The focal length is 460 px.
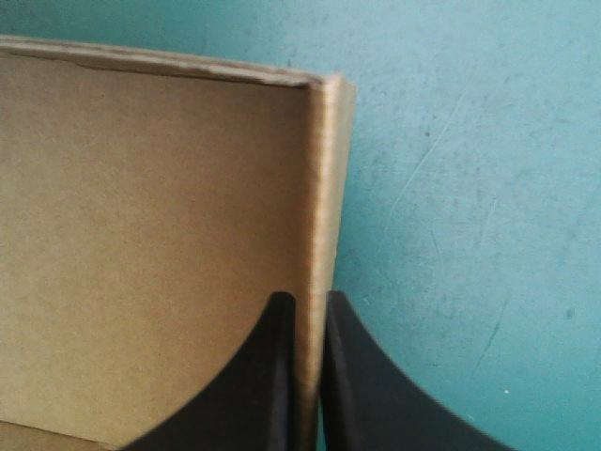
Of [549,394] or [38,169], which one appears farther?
[549,394]

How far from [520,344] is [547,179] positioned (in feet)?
0.27

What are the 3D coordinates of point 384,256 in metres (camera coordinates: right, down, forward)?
(0.044, 0.027, 0.239)

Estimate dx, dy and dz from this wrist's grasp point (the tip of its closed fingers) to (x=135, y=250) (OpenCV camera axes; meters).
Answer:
(-0.063, -0.015, 0.053)

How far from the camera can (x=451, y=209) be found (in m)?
0.23

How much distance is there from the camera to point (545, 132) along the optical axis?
23.0 cm

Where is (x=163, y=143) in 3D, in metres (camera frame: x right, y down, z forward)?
(-0.049, -0.022, 0.167)

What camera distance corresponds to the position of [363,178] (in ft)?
0.78

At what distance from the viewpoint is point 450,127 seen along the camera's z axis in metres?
0.23

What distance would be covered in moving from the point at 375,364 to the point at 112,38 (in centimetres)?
22.6

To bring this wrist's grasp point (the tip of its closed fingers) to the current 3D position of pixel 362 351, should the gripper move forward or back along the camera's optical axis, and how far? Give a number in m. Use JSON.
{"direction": "back", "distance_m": 0.033}

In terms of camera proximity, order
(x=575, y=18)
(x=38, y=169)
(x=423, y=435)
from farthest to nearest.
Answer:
1. (x=575, y=18)
2. (x=38, y=169)
3. (x=423, y=435)

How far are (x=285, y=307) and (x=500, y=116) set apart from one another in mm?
175

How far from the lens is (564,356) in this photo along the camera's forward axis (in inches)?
9.24

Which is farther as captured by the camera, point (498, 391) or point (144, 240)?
point (498, 391)

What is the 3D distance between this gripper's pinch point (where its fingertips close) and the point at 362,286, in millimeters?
123

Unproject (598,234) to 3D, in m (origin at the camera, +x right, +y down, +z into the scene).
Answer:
(0.147, 0.015, 0.231)

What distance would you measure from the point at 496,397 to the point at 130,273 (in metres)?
0.19

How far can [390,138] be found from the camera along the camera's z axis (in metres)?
0.24

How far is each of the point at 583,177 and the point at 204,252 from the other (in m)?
0.19

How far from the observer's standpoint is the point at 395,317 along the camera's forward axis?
240 millimetres

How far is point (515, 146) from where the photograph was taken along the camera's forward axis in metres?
0.23

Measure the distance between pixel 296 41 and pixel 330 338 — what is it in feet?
0.59

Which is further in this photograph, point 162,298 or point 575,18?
point 575,18

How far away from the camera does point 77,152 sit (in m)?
0.17

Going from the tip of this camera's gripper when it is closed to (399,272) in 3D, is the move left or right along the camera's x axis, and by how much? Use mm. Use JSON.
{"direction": "right", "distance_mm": 50}

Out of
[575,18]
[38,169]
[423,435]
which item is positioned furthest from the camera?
[575,18]
